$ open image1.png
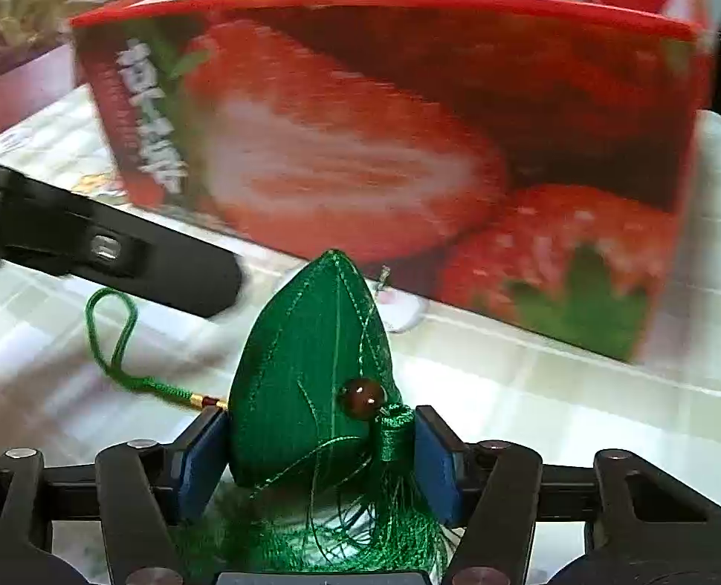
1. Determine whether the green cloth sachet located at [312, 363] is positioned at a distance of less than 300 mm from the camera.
Yes
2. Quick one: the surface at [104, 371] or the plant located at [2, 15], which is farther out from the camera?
The plant located at [2, 15]
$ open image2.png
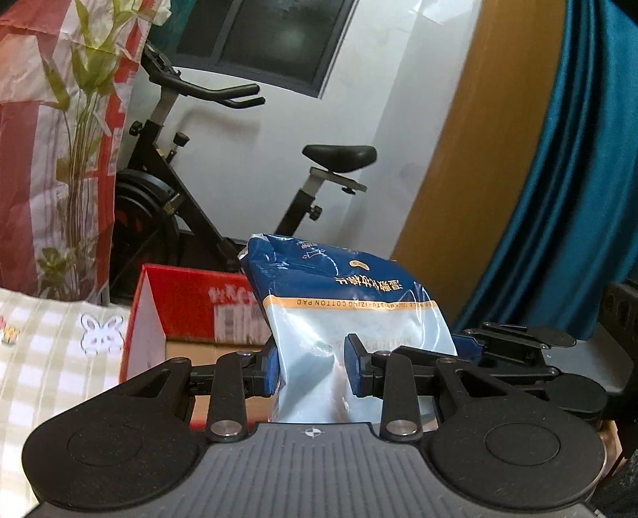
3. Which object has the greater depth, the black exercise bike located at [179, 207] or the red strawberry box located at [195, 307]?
The black exercise bike
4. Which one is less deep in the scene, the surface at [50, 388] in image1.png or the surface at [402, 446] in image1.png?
The surface at [402, 446] in image1.png
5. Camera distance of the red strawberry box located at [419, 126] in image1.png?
188 mm
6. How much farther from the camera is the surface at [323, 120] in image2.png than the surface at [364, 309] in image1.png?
1008 mm
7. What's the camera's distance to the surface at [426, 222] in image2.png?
737 mm
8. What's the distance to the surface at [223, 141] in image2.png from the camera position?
1128 mm
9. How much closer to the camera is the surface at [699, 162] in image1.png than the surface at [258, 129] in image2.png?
817 mm
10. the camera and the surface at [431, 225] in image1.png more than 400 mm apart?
No
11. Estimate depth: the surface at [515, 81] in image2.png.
568 mm
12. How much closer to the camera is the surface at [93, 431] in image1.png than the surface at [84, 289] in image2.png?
506 mm
